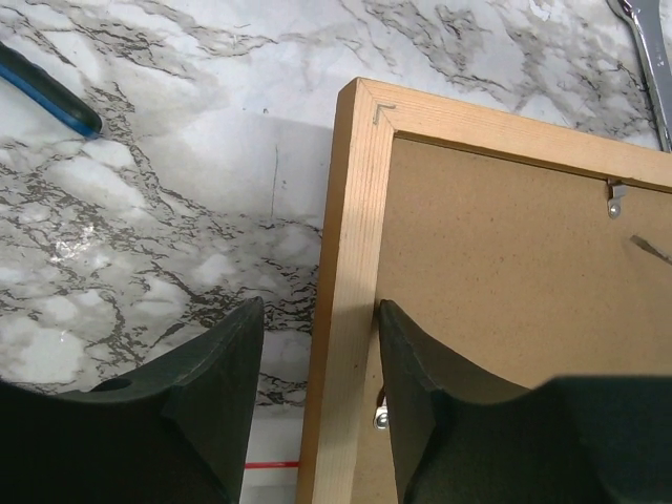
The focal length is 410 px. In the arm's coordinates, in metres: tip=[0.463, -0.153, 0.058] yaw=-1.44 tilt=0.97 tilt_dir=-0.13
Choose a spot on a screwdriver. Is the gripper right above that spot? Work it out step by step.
Screwdriver: at (26, 76)
Spot straight below the gripper: (320, 309)
Offset right in the picture ≈ -0.098 m
Offset up in the picture ≈ 0.081 m
Picture right, in the arm's axes = (cos(yaw), sin(yaw)) = (cos(-1.44), sin(-1.44)) = (0.130, -0.991)
Picture up, in the arm's axes = (-sin(yaw), cos(yaw)) = (0.991, 0.130)
Move = offset right · picture right + offset up · picture up = -0.098 · (0.130, -0.991) + 0.081 · (0.991, 0.130) = (0.068, 0.108) m
Target = tip + move = (0.463, -0.153) + (0.068, 0.108) = (0.531, -0.045) m
Length of the move = √(0.068² + 0.108²) = 0.128 m
Lined up (within 0.02 m)? 0.128 ≥ 0.02, so no
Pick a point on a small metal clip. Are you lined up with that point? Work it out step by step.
Small metal clip: at (616, 188)
Spot straight below the gripper: (320, 309)
Offset right in the picture ≈ 0.133 m
Offset up in the picture ≈ 0.051 m
Picture right, in the arm's axes = (cos(yaw), sin(yaw)) = (cos(-1.44), sin(-1.44)) = (0.130, -0.991)
Picture up, in the arm's axes = (-sin(yaw), cos(yaw)) = (0.991, 0.130)
Move = offset right · picture right + offset up · picture up = 0.133 · (0.130, -0.991) + 0.051 · (0.991, 0.130) = (0.068, -0.125) m
Target = tip + move = (0.463, -0.153) + (0.068, -0.125) = (0.531, -0.278) m
Length of the move = √(0.068² + (-0.125)²) = 0.142 m
Lined up (within 0.02 m)? 0.142 ≥ 0.02, so no
